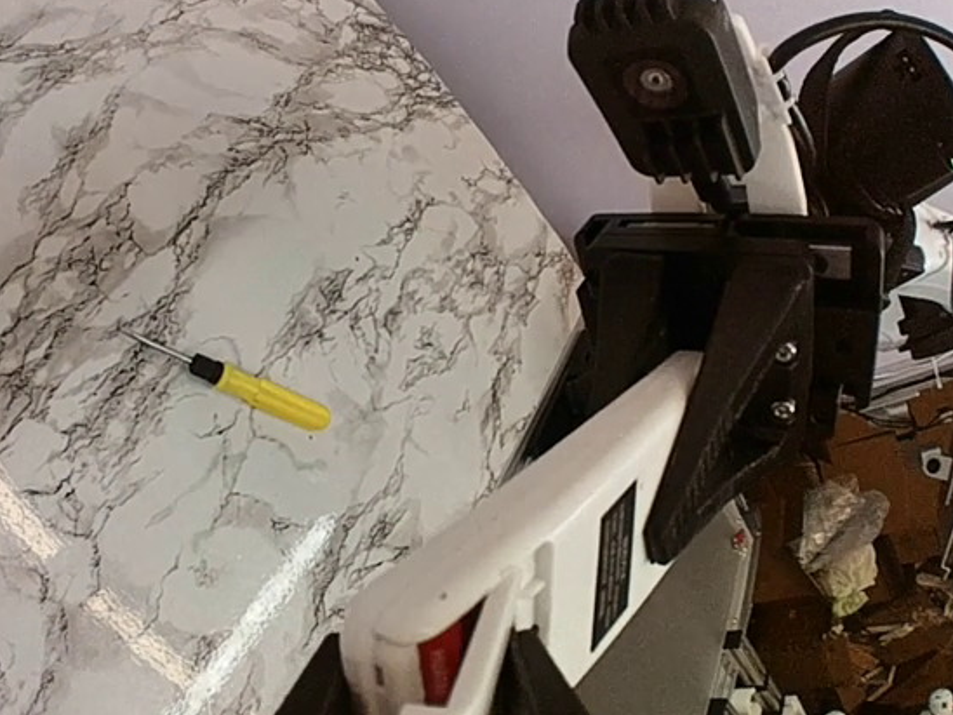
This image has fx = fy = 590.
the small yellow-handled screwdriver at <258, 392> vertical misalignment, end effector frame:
80mm down.
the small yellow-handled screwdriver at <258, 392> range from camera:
354mm.
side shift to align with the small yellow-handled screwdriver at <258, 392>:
105mm to the left.
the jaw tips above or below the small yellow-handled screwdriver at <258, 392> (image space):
Below.
